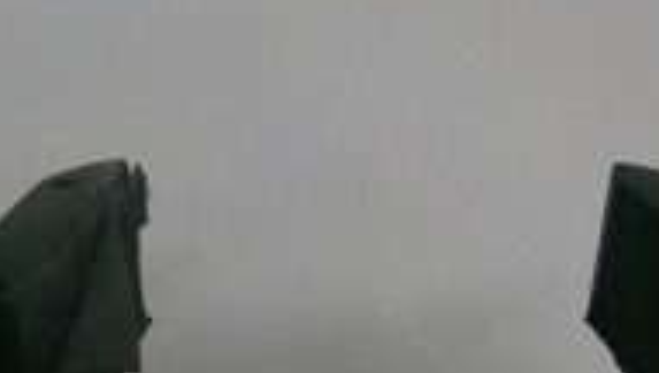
[INFO] distance camera to the surface at (422, 18): 205 mm
[INFO] viewer distance to the surface at (60, 309): 83 mm
[INFO] depth reading for the surface at (225, 316): 130 mm
